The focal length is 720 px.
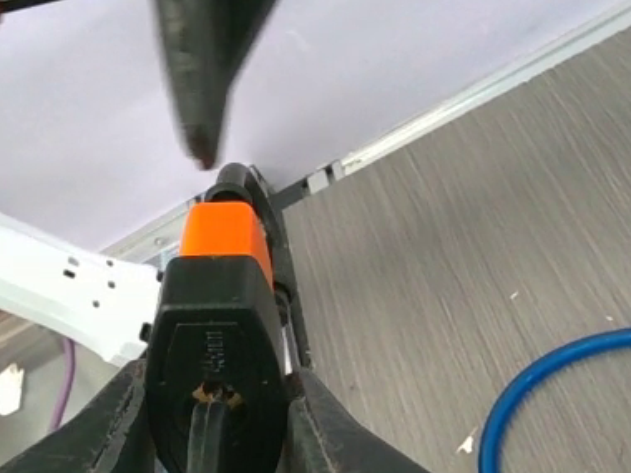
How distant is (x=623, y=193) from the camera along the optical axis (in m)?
0.564

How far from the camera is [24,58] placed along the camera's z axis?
2.265 ft

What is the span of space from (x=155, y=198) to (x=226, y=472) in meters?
0.742

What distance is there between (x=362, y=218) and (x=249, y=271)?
1.849 ft

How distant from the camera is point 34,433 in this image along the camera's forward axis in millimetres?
708

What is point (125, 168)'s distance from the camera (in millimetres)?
797

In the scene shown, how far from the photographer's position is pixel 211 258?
125 mm

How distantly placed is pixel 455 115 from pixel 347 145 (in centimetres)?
14.7

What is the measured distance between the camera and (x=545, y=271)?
0.551m

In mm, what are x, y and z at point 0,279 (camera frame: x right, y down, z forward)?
(-205, 28, 446)

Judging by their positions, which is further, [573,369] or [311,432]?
[573,369]

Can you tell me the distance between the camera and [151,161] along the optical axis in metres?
0.797

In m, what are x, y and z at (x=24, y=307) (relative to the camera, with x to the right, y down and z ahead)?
(-0.196, 0.048, 0.461)

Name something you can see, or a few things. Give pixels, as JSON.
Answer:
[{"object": "cable lock", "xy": [208, 349]}]

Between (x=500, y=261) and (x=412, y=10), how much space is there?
292mm

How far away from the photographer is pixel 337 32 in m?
0.735

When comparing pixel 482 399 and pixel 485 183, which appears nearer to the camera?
pixel 482 399

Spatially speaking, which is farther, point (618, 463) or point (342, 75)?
point (342, 75)
